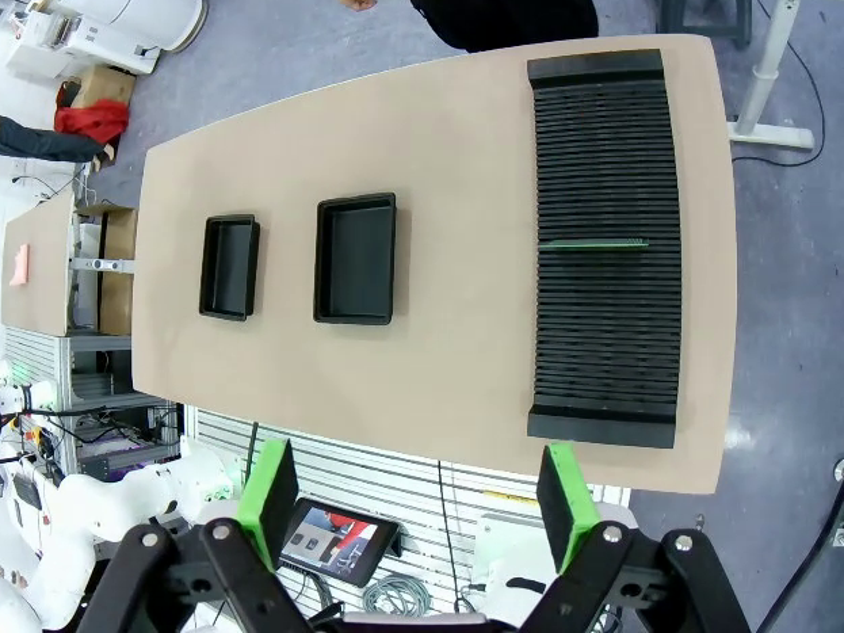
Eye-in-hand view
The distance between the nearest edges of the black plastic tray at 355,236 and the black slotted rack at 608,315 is 204 millimetres.
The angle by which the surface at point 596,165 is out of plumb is 89°.
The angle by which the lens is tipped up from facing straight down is 27°.
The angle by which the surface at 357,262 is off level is 2°.
